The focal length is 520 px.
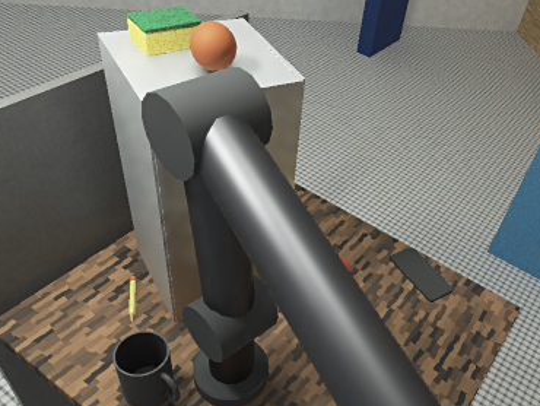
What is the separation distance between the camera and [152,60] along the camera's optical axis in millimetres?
825

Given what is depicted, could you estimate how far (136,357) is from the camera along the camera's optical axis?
934 millimetres

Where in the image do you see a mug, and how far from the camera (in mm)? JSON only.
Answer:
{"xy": [143, 359], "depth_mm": 949}

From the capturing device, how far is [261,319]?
2.669ft

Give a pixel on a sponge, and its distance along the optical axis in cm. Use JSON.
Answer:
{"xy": [162, 29], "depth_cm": 82.0}

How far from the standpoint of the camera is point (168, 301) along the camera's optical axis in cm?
103.1

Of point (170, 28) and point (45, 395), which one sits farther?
point (45, 395)

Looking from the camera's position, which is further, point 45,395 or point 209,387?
point 45,395

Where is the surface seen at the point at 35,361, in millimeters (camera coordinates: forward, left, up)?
(972, 414, -284)

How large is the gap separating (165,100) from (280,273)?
225 millimetres

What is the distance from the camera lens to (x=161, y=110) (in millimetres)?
597

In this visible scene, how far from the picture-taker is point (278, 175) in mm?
559

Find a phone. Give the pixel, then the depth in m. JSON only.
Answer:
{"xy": [421, 275], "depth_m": 1.158}

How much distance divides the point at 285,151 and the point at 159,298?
0.42 meters

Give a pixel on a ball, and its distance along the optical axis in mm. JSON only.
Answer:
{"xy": [213, 46], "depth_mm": 770}

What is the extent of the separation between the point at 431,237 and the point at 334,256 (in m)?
2.02

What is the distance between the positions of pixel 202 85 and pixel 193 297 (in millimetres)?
519

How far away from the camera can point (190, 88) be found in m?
0.60

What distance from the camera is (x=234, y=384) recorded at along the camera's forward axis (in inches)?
35.71

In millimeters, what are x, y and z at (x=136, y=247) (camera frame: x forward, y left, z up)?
(1193, 290, -100)
